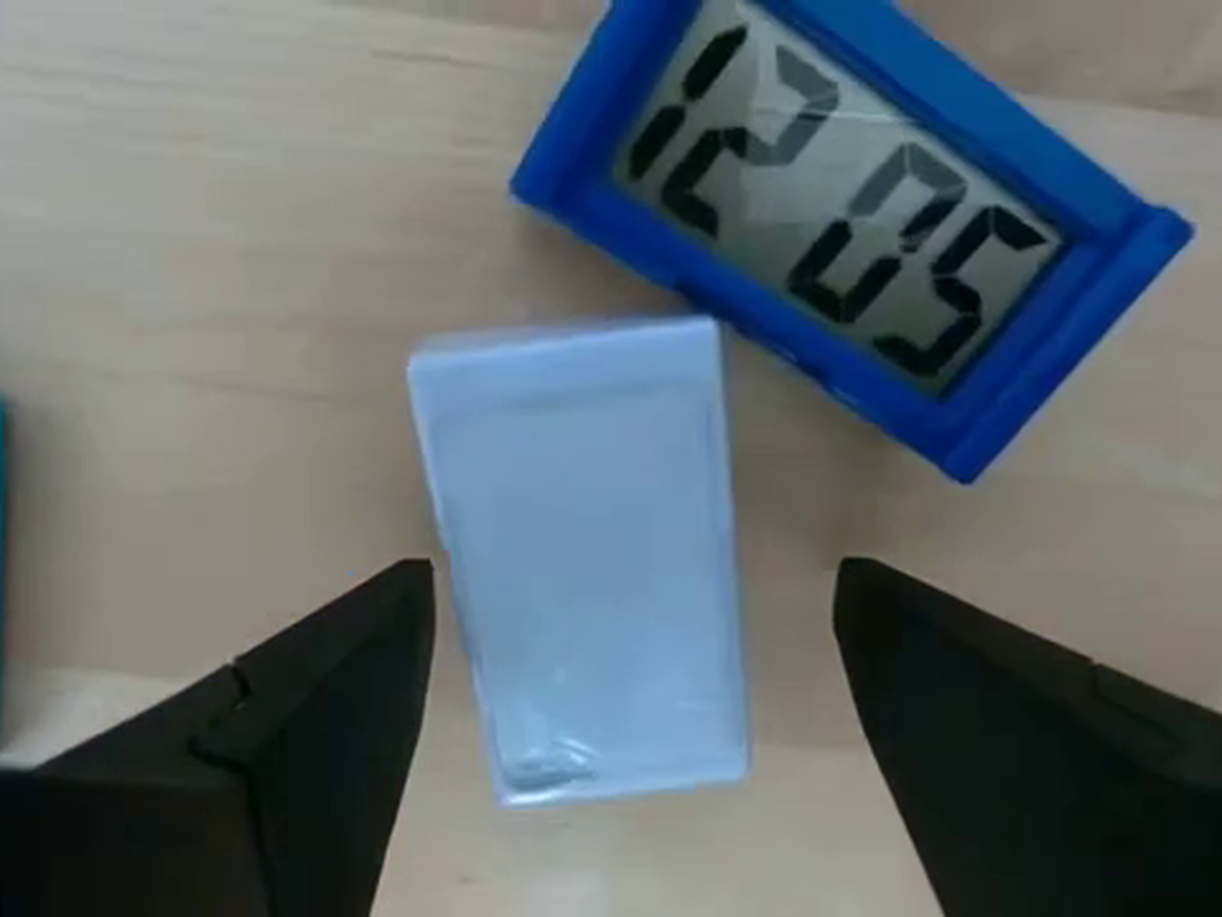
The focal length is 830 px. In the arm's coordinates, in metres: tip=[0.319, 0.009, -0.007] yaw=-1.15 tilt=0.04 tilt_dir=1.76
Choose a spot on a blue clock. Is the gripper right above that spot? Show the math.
Blue clock: at (780, 151)
Spot straight below the gripper: (649, 594)
Error right in the image ≈ 0.010 m
Error up in the image ≈ 0.055 m
Image right, in the arm's axes = (cos(yaw), sin(yaw)) = (cos(-1.15), sin(-1.15)) = (0.408, -0.913)
Image up, in the arm's axes = (-sin(yaw), cos(yaw)) = (0.913, 0.408)
Move = error right × image right + error up × image up = 0.010 × (0.408, -0.913) + 0.055 × (0.913, 0.408) = (0.054, 0.013) m
Goal = tip + move = (0.319, 0.009) + (0.054, 0.013) = (0.373, 0.022) m
Distance to move = √(0.054² + 0.013²) = 0.056 m
Lined up (within 0.02 m)? 0.056 ≥ 0.02, so no
